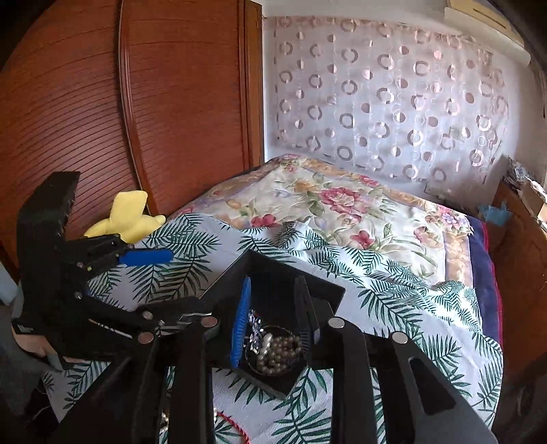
At what distance from the camera does the point at (267, 83) appear? Give it in cm. Just the number.
Answer: 180.1
In terms of depth, which comes first from the camera: the point at (135, 93) or the point at (392, 132)?
Answer: point at (135, 93)
Distance of the point at (124, 206) from camera < 80 cm? Yes or no?
Answer: yes
How much distance separates the camera from the point at (157, 173)? Give it in cm. Just the number.
Answer: 81.3
How much more depth does the point at (381, 125) have than the point at (165, 146)? Give it in cm. Just the number.
Answer: 68.9
